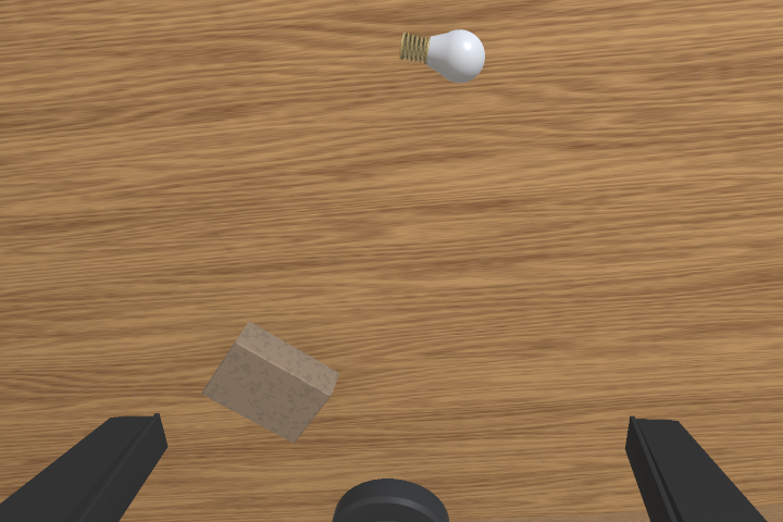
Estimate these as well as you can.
How far laterally do the gripper fingers have to travel to be aligned with the surface at (718, 311)? In mm, please. Roughly is fine. -> Roughly 174 mm to the right.
How should I move — left/right, up/down — so the gripper aims at the bulb at (447, 53)? In mm, please. Roughly is fine. -> I'd say 4 mm to the right and 45 mm up.
Sideways move to line up with the box at (271, 383), please. In mm, please. Roughly is fine. -> 110 mm to the left, roughly.
Exercise: find the lateral displacement from the fingertips to the surface at (188, 398). In mm, please. Roughly is fine. -> That's 180 mm to the left.
